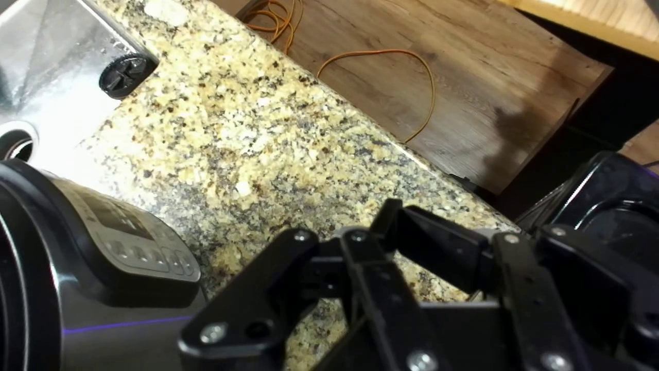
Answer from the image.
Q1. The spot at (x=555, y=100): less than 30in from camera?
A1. no

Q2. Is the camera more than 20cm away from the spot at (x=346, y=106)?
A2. yes

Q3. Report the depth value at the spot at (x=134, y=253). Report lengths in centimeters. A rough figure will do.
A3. 21cm

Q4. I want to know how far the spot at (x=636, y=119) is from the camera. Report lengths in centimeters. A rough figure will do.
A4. 45cm

